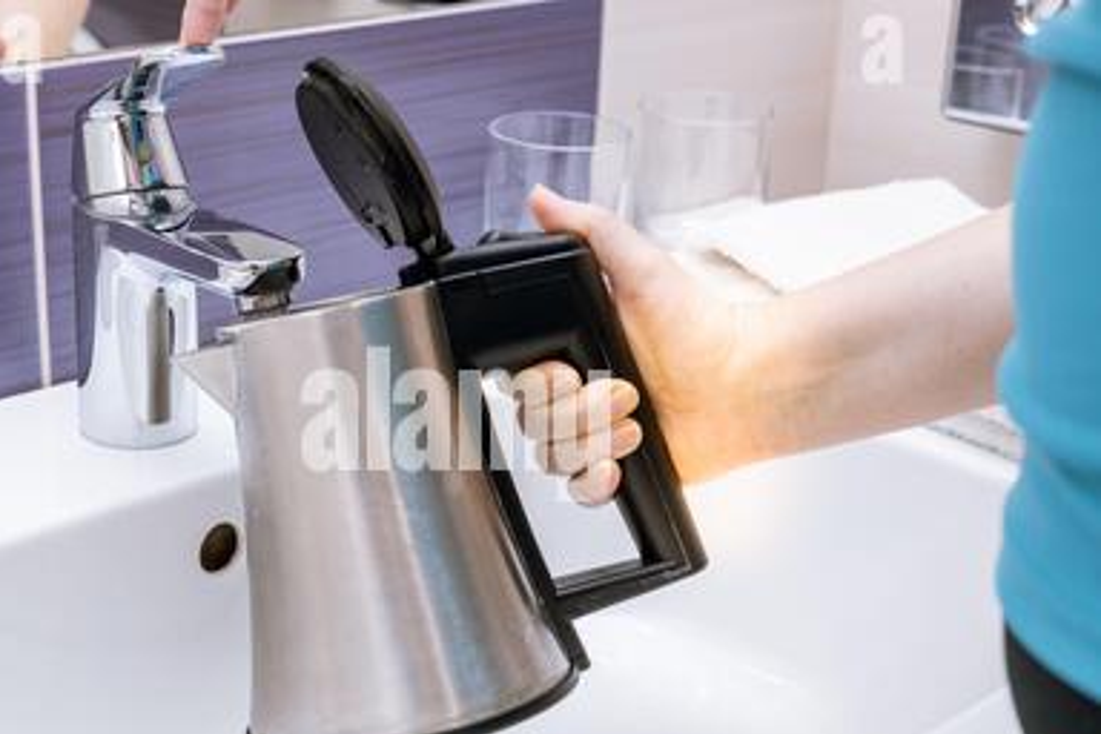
Report the depth value at the drinking glass near x=698, y=161.
A: 1.50 m
B: 0.88 m
Answer: A: 1.50 m
Ignore everything else; how wide is the drinking glass near x=698, y=161?
A: 0.08 m
B: 0.02 m
C: 0.04 m
D: 0.01 m
Answer: A: 0.08 m
Which lies at the greater depth: the electric kettle or the white folded towel?
A: the white folded towel
B: the electric kettle
Answer: A: the white folded towel
